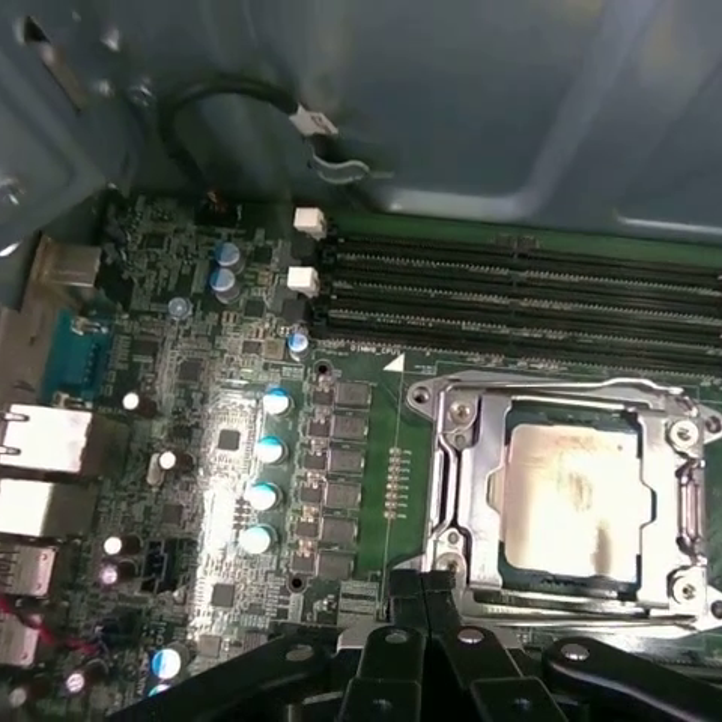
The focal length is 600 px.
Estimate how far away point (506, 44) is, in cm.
13.4
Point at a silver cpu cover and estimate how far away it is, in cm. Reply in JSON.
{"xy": [567, 522], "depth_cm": 17.5}
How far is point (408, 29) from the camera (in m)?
0.13
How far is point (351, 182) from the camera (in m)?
0.20
